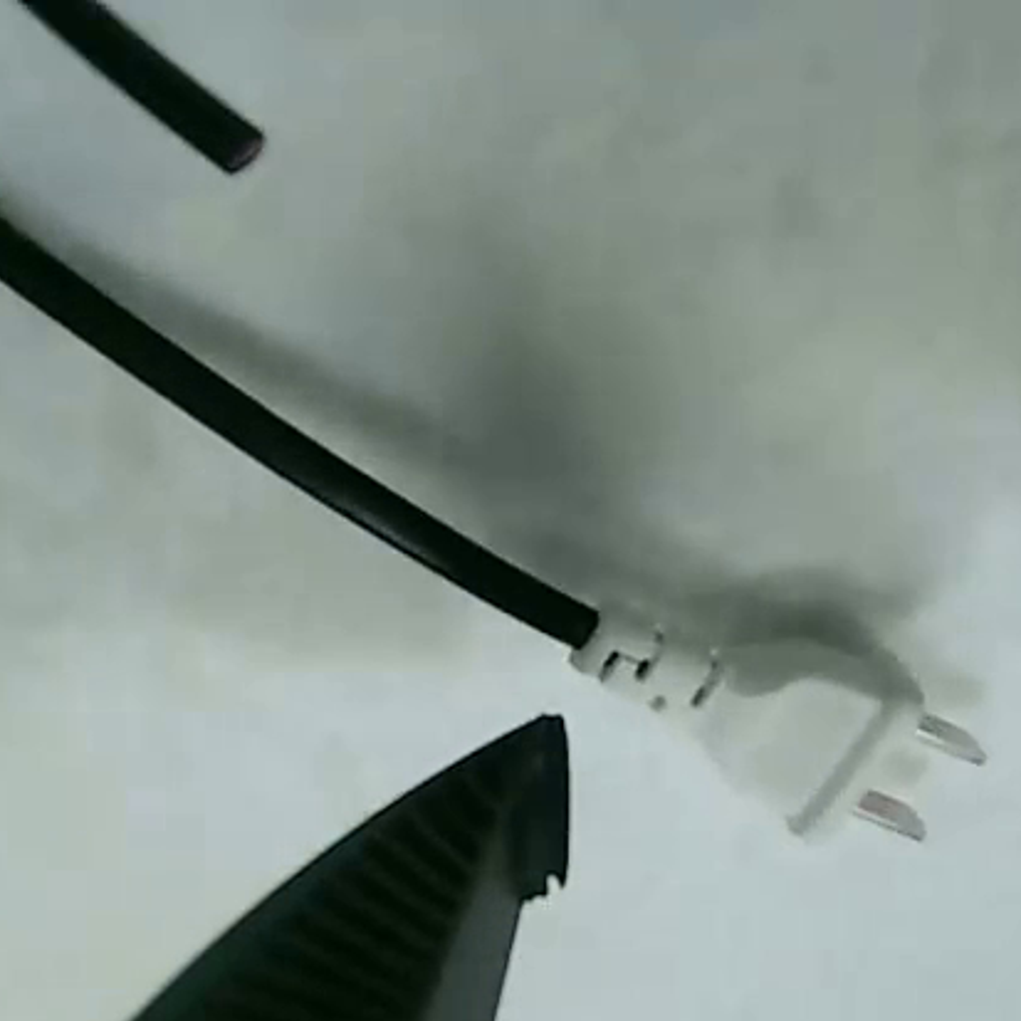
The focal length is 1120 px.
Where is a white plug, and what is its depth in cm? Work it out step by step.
Location: (802, 718)
Opposite edges: (728, 773), (823, 647)
Size in pixels = √((823 − 728)² + (773 − 647)²) = 158 px
Actual size ≈ 2.2 cm
Depth = focal length × actual size / size in pixels = 1120 × 2.2 / 158 = 15.6 cm
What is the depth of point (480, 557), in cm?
13.5
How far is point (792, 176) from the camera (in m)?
0.12
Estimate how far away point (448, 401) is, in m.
0.13
